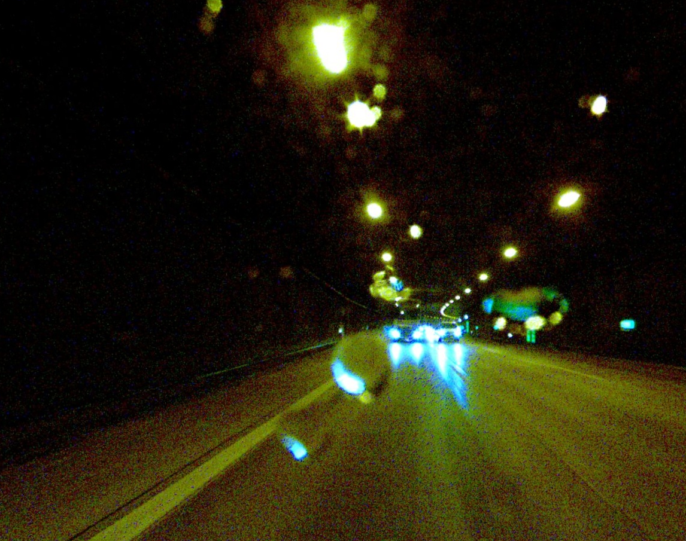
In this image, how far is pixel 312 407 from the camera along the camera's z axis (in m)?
11.1

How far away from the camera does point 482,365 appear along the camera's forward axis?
20108mm

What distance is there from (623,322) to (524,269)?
1212 centimetres

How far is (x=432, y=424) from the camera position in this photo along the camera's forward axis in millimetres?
8667

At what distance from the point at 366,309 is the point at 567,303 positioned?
37.4 meters

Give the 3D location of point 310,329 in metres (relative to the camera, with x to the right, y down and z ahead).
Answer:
(-1.69, 3.44, 31.80)

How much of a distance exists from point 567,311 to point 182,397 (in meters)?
28.2

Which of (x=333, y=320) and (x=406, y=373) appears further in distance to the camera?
(x=333, y=320)

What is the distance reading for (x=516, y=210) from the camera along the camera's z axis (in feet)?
66.2

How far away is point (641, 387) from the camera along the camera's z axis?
40.0 feet

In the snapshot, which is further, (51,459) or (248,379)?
(248,379)

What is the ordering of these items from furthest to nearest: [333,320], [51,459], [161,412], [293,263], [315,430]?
[333,320] > [293,263] > [161,412] > [315,430] > [51,459]

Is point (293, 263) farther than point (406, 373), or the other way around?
point (293, 263)

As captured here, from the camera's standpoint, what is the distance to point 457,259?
3263cm

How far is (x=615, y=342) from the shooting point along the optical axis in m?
25.4

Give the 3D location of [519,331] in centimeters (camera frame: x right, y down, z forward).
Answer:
(1690, 563, 4949)

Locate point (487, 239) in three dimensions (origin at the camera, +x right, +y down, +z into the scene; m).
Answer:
(7.13, -1.54, 26.04)

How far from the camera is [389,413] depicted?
9.89m

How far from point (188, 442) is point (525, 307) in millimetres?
43366

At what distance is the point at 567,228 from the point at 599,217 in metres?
2.12

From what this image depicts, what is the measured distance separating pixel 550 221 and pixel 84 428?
731 inches

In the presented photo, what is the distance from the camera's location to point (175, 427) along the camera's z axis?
9.60m

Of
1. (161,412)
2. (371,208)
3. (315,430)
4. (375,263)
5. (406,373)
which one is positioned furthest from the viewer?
(375,263)
